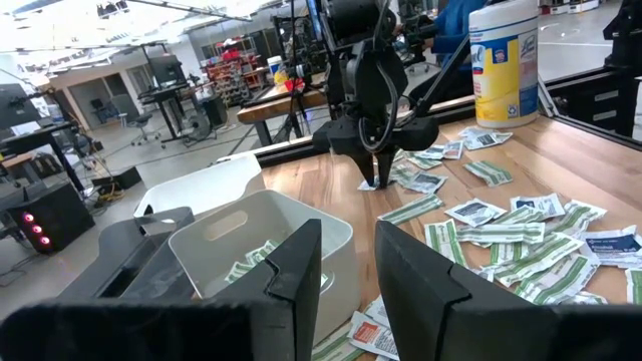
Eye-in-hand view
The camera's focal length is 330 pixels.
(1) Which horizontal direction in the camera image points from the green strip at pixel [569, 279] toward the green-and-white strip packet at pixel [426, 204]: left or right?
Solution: Left.
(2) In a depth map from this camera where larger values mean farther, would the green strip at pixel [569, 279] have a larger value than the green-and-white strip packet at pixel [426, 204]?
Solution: No.
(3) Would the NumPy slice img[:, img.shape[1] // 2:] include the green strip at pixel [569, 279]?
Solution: Yes.
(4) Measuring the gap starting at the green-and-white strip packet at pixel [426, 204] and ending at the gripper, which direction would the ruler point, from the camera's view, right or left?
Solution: Left.
